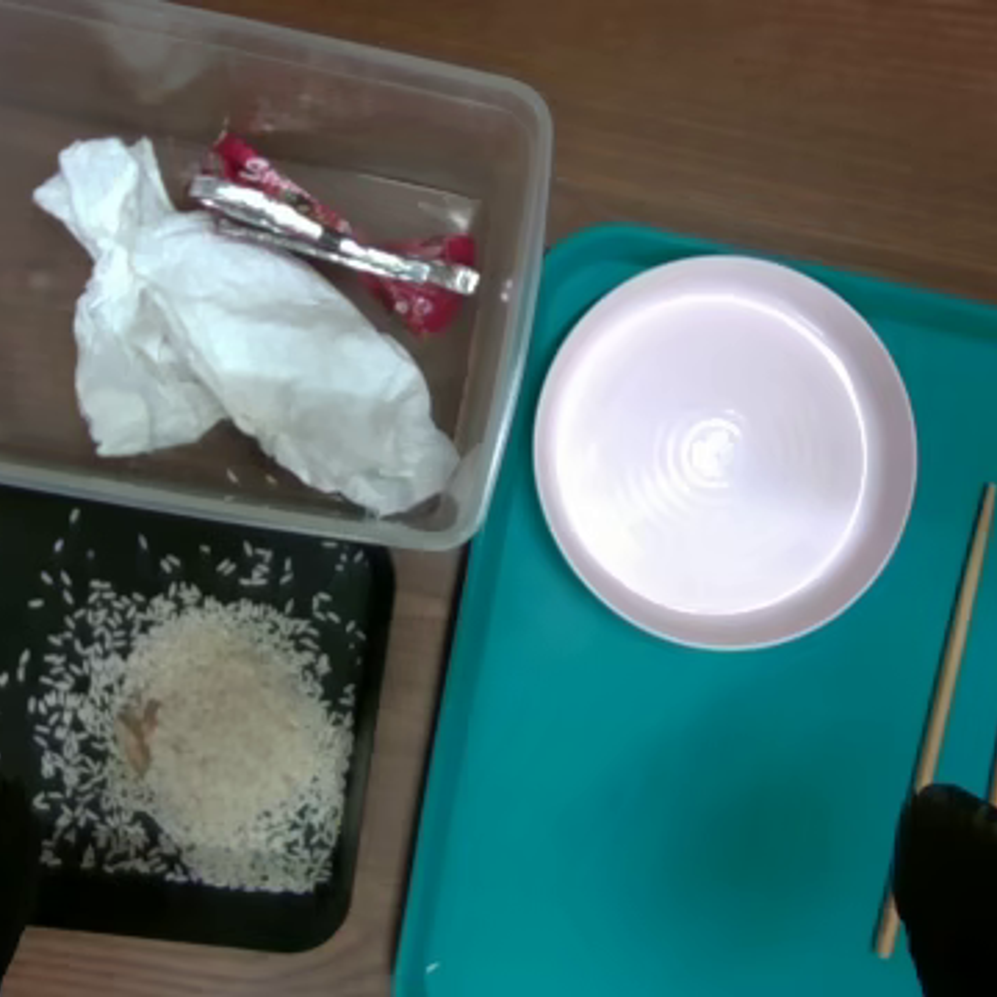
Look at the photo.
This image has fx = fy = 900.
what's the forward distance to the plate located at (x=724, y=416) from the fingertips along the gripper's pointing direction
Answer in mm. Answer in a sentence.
The forward offset of the plate located at (x=724, y=416) from the gripper's fingertips along the gripper's pointing direction is 347 millimetres.
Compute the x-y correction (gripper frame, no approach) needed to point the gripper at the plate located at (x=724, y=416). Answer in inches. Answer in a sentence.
To center the plate located at (x=724, y=416) on the tool axis, the gripper moves 4.8 inches to the right and 3.4 inches down.
